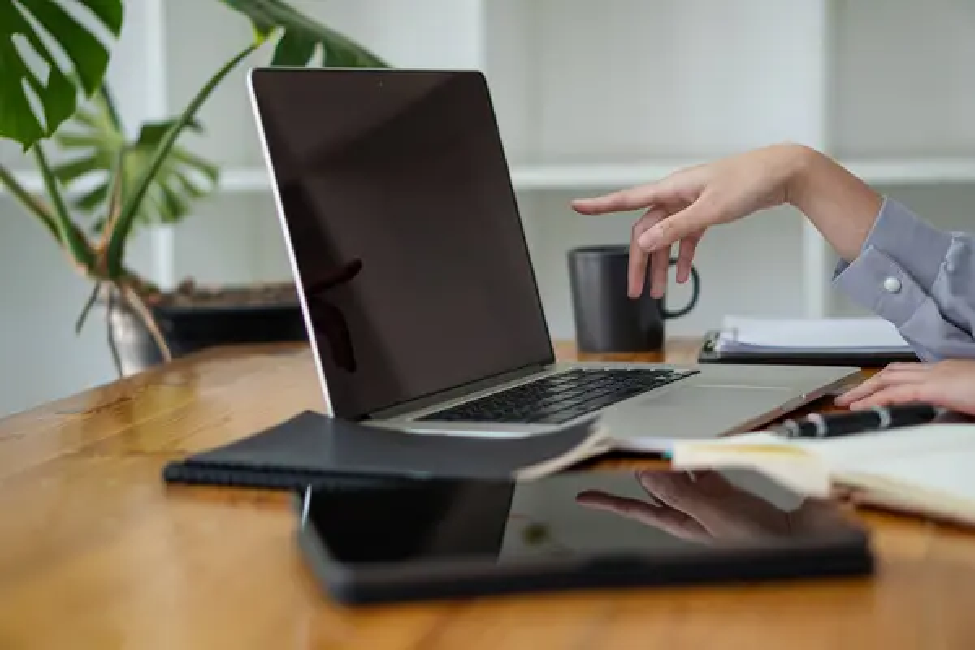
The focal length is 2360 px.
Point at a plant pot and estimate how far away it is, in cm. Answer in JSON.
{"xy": [202, 329], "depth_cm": 212.5}
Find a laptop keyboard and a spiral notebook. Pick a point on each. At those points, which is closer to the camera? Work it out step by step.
Laptop keyboard: at (563, 395), depth ≈ 152.6 cm
Spiral notebook: at (381, 454), depth ≈ 128.4 cm
Depths: 128.4 < 152.6
Answer: spiral notebook
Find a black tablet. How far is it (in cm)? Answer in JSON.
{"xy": [571, 533], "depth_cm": 112.8}
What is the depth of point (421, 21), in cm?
271.1
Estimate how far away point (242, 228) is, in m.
2.75
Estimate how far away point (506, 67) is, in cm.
262.2
